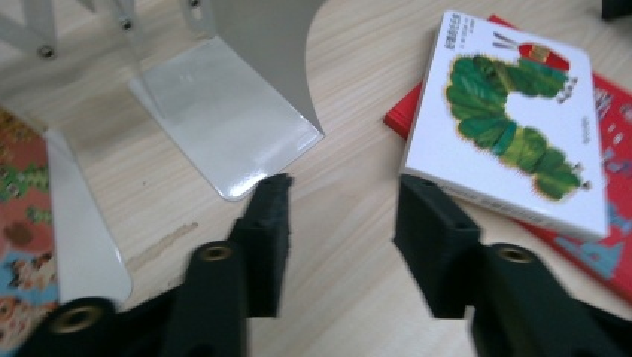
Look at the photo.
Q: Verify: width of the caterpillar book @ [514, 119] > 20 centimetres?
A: no
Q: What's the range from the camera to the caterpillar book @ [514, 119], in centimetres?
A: 23.0 centimetres
